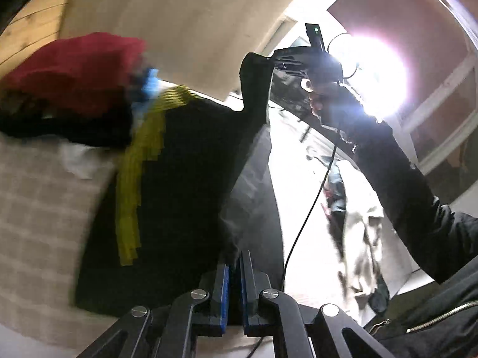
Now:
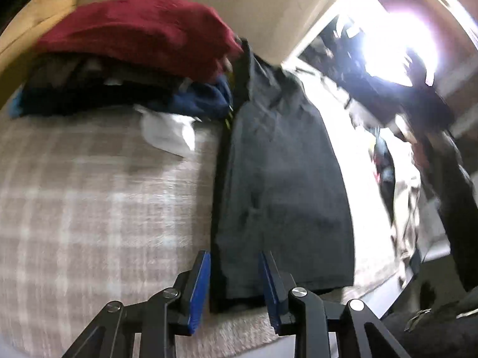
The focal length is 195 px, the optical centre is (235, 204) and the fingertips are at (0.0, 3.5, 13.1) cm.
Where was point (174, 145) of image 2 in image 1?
[78, 169]
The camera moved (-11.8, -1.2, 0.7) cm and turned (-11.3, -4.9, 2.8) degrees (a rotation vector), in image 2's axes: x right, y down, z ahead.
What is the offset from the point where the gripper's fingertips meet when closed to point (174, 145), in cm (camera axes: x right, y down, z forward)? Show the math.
Match in image 1: (78, 169)
Lens distortion: too large to triangulate
Depth ≈ 16.4 cm
Right of the camera ≈ -5.5 cm
Down from the camera ≈ -5.3 cm
Offset = (right, down, depth) − fingertips = (-5.5, -5.3, 16.4) − (0.0, 3.5, 13.1) = (-5.5, -8.8, 3.3) cm
Between the fingers? no
